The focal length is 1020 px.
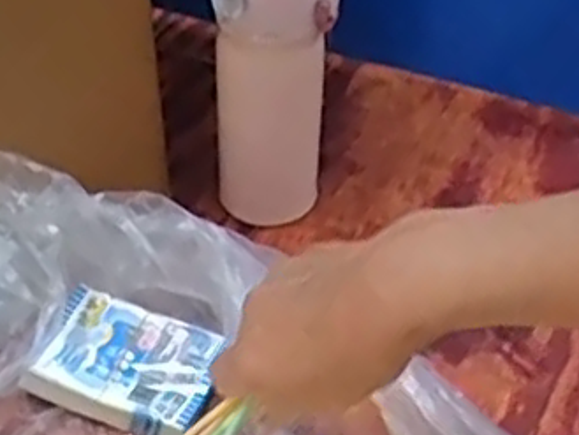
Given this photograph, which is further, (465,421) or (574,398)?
(574,398)

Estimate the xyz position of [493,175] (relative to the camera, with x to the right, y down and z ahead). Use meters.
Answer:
(0.150, -0.030, 0.773)

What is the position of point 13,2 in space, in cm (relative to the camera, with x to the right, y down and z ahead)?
(-16.3, -12.6, 60.8)

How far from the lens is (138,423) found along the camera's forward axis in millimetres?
576

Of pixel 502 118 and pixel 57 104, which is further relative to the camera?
pixel 502 118

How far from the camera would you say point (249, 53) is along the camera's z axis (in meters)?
0.634

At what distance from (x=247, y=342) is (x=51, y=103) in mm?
272

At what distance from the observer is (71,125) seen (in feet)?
2.165

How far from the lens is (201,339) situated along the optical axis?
604 mm

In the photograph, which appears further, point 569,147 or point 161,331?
point 569,147

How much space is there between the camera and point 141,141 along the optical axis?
2.234ft

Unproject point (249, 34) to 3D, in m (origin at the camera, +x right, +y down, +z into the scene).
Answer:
(-0.025, -0.109, 0.623)

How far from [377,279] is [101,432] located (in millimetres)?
259

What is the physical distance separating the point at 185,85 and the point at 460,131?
21.9cm

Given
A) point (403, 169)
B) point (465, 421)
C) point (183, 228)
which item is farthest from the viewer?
point (403, 169)

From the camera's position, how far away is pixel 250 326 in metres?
0.449

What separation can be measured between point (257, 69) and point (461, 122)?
0.750 feet

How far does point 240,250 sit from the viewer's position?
0.609 metres

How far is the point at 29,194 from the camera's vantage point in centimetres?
59.3

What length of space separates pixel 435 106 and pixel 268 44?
23.7cm

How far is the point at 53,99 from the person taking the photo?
2.125ft

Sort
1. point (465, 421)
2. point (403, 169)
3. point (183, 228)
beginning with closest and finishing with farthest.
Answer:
point (465, 421) → point (183, 228) → point (403, 169)

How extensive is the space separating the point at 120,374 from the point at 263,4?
23.0 cm
